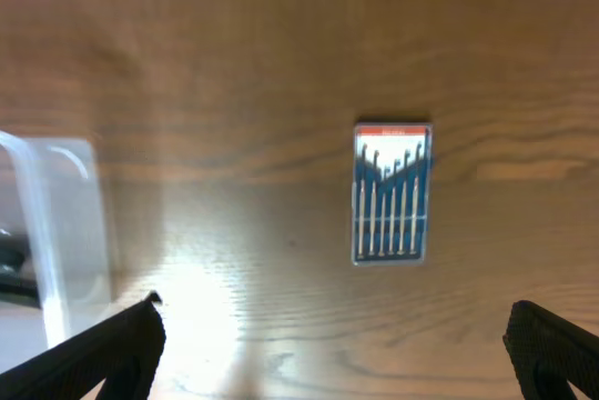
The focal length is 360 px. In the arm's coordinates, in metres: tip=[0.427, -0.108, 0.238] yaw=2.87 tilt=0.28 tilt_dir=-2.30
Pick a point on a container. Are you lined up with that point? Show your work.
Container: at (40, 192)
Spot straight below the gripper: (299, 189)
Offset right in the picture ≈ -0.227 m
Offset up in the picture ≈ -0.001 m
Picture right, in the arm's axes = (cos(yaw), sin(yaw)) = (cos(2.87), sin(2.87)) = (-0.963, 0.268)
Picture up, in the arm's axes = (-sin(yaw), cos(yaw)) = (-0.268, -0.963)
Move = offset right × picture right + offset up × picture up = -0.227 × (-0.963, 0.268) + (-0.001) × (-0.268, -0.963) = (0.219, -0.060) m
Target = tip + move = (0.427, -0.108) + (0.219, -0.060) = (0.646, -0.168) m
Distance to move = √(0.219² + (-0.060)²) = 0.227 m
Lined up (within 0.02 m)? 0.227 ≥ 0.02, so no
